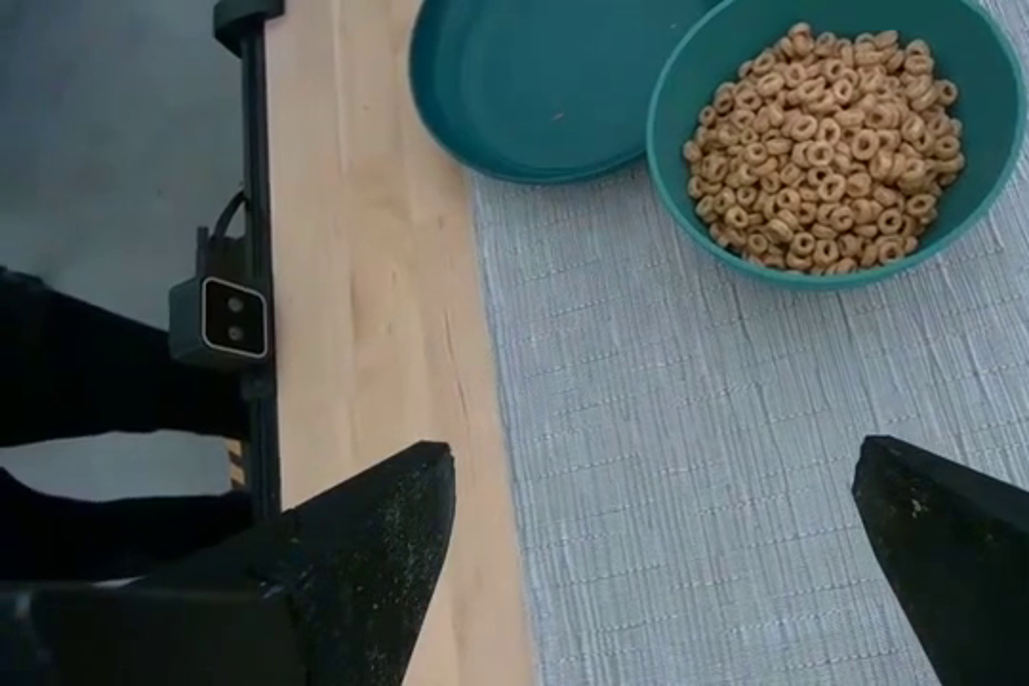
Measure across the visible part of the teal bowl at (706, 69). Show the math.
True size ≈ 14.8 cm
Edge pixels: (646, 145), (1020, 145)
Apparent size = 1020 − 646 = 374 px
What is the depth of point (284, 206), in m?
0.415
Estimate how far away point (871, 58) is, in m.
0.283
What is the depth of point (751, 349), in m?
0.315
